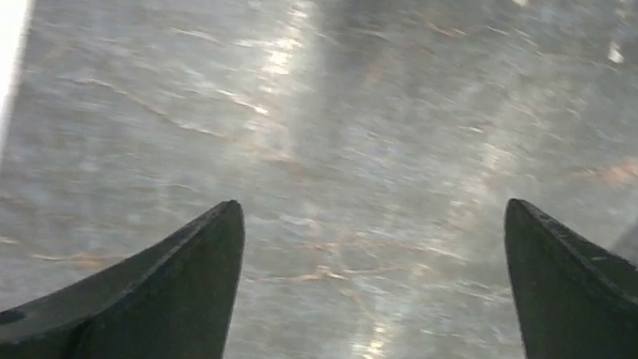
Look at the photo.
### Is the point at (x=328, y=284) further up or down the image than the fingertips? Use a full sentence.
The point at (x=328, y=284) is further down in the image.

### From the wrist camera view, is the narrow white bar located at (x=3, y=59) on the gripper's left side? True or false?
True.

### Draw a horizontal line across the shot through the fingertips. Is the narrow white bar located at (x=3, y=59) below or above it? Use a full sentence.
The narrow white bar located at (x=3, y=59) appears above the fingertips in the shot.

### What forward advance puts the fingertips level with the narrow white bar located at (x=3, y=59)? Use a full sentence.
The forward distance from the fingertips along the approach axis to the narrow white bar located at (x=3, y=59) is 0.102 metres.

